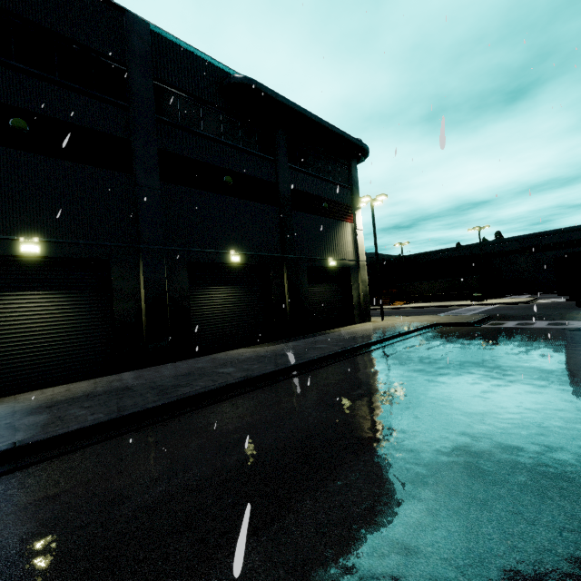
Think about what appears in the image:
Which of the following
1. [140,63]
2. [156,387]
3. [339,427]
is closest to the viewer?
[339,427]

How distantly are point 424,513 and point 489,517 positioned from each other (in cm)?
64

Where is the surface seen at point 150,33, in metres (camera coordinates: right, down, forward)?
(-6.29, -11.54, 13.03)

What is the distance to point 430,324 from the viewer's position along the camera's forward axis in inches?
718

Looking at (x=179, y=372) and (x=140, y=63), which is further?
(x=140, y=63)

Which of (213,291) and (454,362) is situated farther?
(213,291)

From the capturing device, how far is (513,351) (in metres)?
10.4

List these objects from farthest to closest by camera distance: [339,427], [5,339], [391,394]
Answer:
[5,339] → [391,394] → [339,427]

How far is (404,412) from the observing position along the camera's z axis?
5914mm

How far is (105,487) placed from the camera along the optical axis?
13.7 ft

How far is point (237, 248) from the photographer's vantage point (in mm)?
15305

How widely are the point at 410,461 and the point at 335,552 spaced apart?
6.26 feet

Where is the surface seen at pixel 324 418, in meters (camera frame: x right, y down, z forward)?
(0.69, 2.62, 5.93)

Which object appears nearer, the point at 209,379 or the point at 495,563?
the point at 495,563

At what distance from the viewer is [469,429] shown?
498 centimetres

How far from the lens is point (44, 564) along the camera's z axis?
2.95 metres

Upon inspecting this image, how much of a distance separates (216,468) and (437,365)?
25.1 feet

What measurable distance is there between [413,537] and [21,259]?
42.2ft

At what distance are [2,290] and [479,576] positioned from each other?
1308 cm

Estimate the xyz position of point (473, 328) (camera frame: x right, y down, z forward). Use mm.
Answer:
(10675, 2199, 16953)

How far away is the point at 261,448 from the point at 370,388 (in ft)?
12.3

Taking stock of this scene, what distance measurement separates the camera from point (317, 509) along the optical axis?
3391 mm

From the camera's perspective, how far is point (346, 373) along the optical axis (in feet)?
30.4
